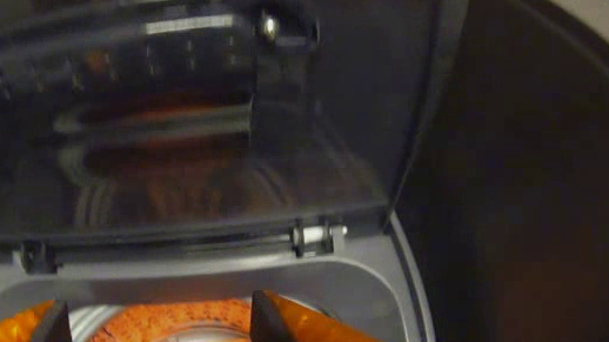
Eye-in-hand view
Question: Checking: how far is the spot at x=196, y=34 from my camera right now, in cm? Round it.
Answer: 18 cm.

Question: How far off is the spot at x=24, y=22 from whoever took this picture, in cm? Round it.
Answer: It's roughly 14 cm from the lens.

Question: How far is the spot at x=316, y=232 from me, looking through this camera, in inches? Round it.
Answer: About 13 in.

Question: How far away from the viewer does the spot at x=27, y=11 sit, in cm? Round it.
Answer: Looks like 13 cm.

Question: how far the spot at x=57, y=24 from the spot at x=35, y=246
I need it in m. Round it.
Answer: About 0.23 m, straight-line.

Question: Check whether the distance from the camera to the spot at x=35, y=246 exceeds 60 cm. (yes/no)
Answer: no

